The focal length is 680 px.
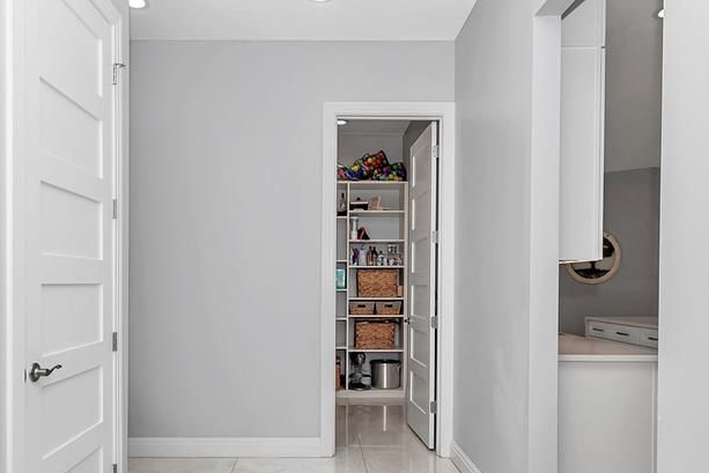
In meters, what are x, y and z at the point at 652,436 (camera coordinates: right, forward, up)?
(1.27, 2.89, -0.86)

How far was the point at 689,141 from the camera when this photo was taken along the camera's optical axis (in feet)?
5.34

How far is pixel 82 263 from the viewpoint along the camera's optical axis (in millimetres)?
2391

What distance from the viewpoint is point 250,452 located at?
13.7ft

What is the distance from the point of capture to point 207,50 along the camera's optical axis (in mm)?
4343

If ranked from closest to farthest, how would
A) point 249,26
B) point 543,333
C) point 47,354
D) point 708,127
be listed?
1. point 708,127
2. point 47,354
3. point 543,333
4. point 249,26

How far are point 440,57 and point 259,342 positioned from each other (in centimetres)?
216

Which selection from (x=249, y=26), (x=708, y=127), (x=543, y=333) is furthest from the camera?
(x=249, y=26)

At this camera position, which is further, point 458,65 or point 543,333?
point 458,65

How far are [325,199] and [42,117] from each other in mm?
2341

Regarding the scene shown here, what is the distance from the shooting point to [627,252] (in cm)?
547

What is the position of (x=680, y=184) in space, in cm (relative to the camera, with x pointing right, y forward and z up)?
(78, 166, 12)

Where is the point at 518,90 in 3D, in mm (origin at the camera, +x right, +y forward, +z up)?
(705, 2998, 623)

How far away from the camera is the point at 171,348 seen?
13.8 feet

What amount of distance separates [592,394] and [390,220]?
3.99m

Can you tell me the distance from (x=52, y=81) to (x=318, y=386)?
2.66 m

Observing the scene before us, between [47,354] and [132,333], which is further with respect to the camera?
[132,333]

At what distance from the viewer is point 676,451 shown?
1.64 meters

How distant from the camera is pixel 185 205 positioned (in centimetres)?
426

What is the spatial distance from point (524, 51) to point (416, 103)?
1.50 meters

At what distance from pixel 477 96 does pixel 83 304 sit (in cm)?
238

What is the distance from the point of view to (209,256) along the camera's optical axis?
14.0ft

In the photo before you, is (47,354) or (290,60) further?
(290,60)
